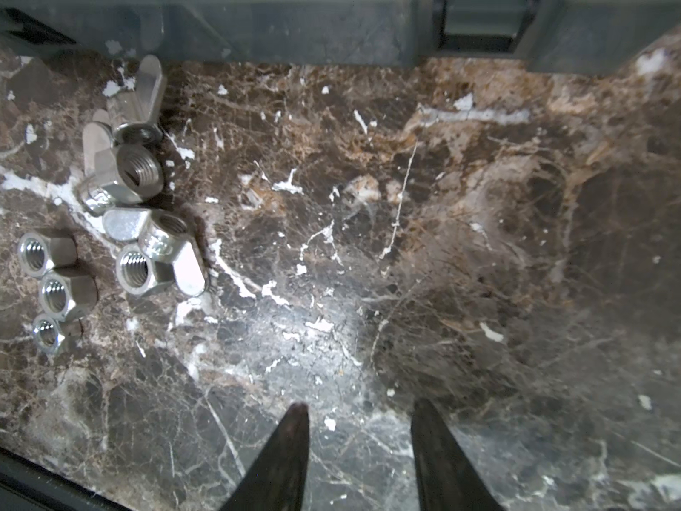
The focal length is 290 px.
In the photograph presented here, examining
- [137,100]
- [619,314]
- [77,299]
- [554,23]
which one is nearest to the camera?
[554,23]

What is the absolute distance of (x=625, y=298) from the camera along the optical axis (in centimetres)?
9.8

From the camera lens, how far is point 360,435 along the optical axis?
0.132 meters

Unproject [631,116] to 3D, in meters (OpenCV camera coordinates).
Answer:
(0.103, -0.046, 0.094)

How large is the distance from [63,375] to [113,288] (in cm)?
6.7

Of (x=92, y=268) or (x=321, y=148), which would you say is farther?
(x=92, y=268)

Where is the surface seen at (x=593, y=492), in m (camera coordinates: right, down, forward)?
(0.099, 0.087, 0.106)

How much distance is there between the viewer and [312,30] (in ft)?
0.323

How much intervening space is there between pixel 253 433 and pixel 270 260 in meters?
0.083

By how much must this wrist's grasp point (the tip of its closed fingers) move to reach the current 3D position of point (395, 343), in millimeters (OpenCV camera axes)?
(18, -14, 30)

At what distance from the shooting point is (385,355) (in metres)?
0.126

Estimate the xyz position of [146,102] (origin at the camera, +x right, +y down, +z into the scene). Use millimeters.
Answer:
(-87, -65, 137)

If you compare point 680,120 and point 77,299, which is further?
point 77,299

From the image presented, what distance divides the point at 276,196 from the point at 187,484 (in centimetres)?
15.5

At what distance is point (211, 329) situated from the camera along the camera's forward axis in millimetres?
152

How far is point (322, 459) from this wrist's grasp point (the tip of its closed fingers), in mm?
62

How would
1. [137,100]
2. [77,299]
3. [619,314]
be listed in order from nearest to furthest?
[619,314] → [137,100] → [77,299]

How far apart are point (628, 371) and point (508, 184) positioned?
0.258 feet

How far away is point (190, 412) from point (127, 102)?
14.6 centimetres

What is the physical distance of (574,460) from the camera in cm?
10.7

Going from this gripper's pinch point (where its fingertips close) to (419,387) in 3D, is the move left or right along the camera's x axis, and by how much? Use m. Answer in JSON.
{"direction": "right", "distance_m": 0.029}

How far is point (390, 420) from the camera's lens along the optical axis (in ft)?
0.419

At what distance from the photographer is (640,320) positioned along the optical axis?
9.7 centimetres

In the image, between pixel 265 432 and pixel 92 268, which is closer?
pixel 265 432

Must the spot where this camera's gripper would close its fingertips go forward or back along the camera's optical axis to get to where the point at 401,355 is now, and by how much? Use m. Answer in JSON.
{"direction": "forward", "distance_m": 0.030}

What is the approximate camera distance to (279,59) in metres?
0.126

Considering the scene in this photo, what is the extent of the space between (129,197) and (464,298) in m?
0.157
